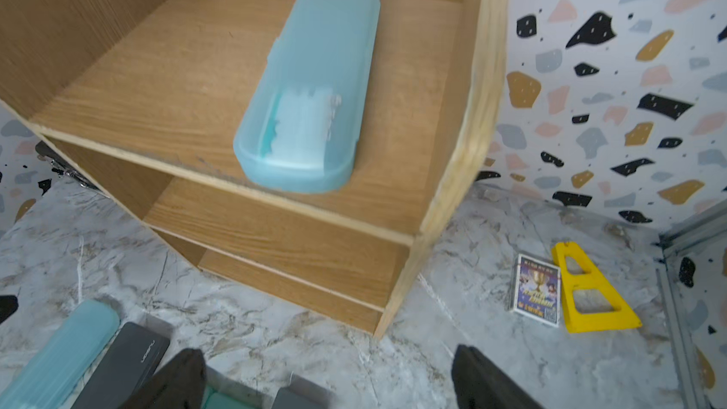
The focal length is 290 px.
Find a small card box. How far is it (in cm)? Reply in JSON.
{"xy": [536, 290], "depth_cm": 43.4}
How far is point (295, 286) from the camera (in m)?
0.456
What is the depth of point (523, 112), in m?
0.448
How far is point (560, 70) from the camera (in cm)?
38.6
